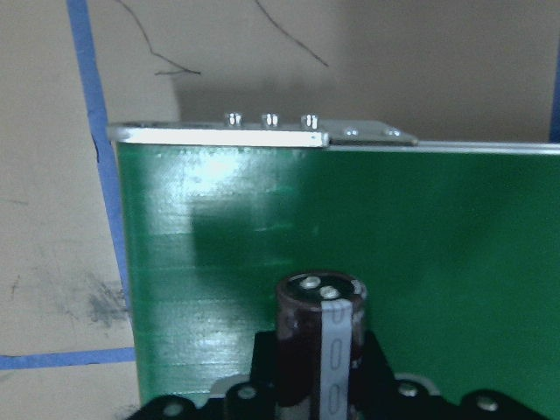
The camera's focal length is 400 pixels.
quick q: the spot at pixel <321, 159> farther from cam than the spot at pixel <55, 17>? no
Is the spot at pixel <218, 296> nearer the camera than the spot at pixel <57, 283>, or is it the reverse? the spot at pixel <218, 296>
what depth is the spot at pixel <73, 323> at
I need it in meters. No need to be exact. 0.25 m
Depth of the spot at pixel <142, 66> from the viewer (meters)? No need to be exact. 0.21 m
Find the distance between the spot at pixel <309, 221> and the camera. I need it in meters. No need to be exact. 0.15 m
